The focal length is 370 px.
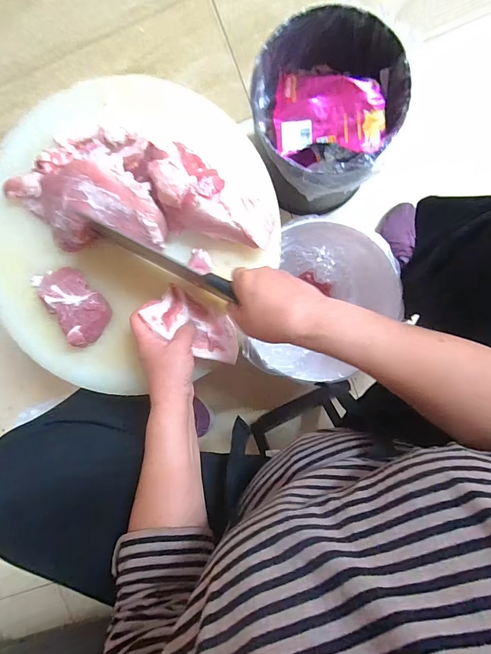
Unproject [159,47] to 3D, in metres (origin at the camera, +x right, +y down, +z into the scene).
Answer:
(-0.174, -0.564, 0.738)

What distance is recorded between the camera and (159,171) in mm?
405

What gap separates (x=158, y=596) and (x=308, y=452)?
18.9 cm

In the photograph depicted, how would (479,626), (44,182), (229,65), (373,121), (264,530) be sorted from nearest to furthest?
(479,626) < (264,530) < (44,182) < (373,121) < (229,65)

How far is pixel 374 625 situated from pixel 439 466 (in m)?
0.104

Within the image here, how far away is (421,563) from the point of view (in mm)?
196

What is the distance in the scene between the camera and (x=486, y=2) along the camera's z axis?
740 mm

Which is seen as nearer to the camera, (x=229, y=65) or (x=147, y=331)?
(x=147, y=331)

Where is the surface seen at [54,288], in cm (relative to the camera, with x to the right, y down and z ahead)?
(-24.6, -5.0, 47.3)

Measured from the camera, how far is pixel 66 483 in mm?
409

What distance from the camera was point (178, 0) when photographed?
2.403 feet

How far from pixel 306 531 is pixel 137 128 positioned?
18.89 inches

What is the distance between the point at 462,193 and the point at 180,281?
2.536ft

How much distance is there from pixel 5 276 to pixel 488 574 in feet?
1.905

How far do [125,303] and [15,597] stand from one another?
0.923 meters

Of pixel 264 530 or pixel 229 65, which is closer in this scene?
pixel 264 530

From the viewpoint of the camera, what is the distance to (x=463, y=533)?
7.87 inches

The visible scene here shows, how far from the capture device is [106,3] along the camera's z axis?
2.442 ft

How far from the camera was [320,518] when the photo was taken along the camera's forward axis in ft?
0.804

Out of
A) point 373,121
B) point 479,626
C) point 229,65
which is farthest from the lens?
point 229,65

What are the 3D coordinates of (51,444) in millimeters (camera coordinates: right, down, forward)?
(-220, 133, 414)

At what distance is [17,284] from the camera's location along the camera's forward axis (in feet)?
1.643

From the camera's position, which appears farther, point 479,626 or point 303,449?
point 303,449
